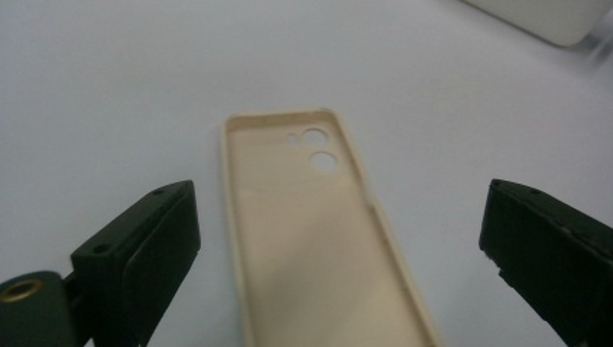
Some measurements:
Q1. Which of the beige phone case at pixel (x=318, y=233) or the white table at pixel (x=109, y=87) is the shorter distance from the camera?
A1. The nearer one is the beige phone case.

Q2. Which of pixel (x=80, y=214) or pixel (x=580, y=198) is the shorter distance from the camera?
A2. The nearer one is pixel (x=80, y=214).

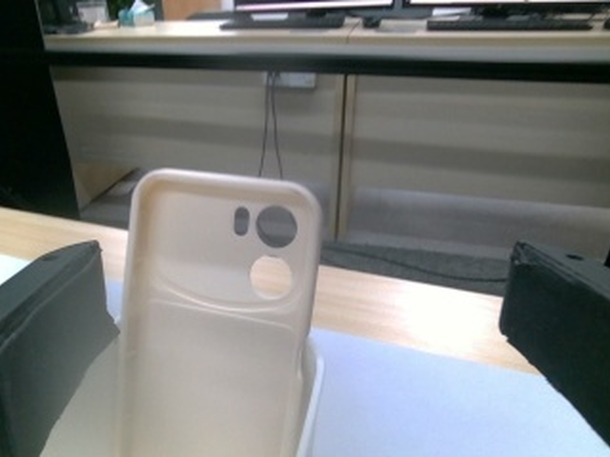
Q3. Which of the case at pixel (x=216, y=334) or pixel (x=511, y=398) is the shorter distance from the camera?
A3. The nearer one is the case at pixel (x=216, y=334).

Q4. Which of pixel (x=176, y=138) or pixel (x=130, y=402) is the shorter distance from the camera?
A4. The nearer one is pixel (x=130, y=402).

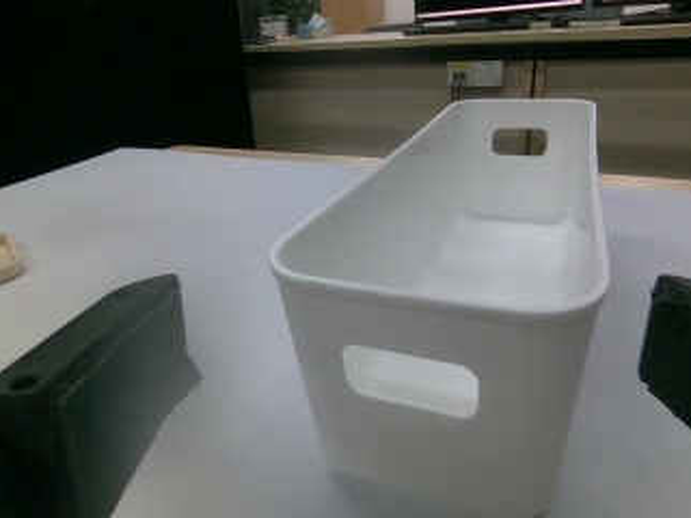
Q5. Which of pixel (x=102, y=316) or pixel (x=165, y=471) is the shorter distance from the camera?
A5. The nearer one is pixel (x=102, y=316).

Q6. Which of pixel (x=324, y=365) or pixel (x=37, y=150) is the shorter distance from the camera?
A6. The nearer one is pixel (x=324, y=365).

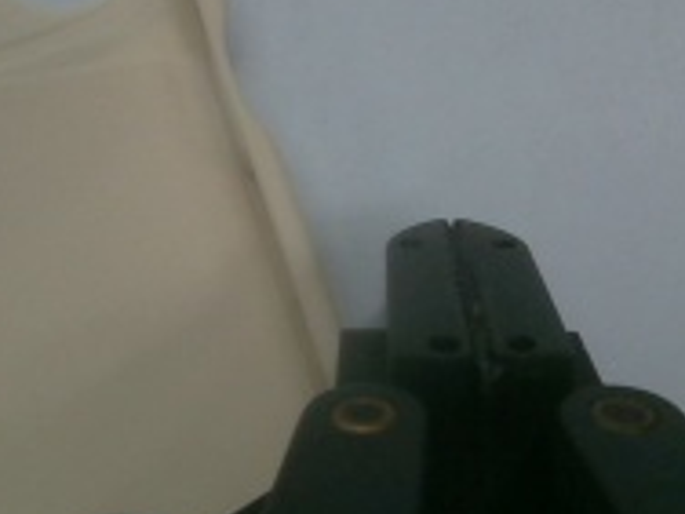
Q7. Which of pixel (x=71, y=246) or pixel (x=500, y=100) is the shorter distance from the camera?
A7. The nearer one is pixel (x=71, y=246).

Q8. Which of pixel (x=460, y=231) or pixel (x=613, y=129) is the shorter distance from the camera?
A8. The nearer one is pixel (x=460, y=231).

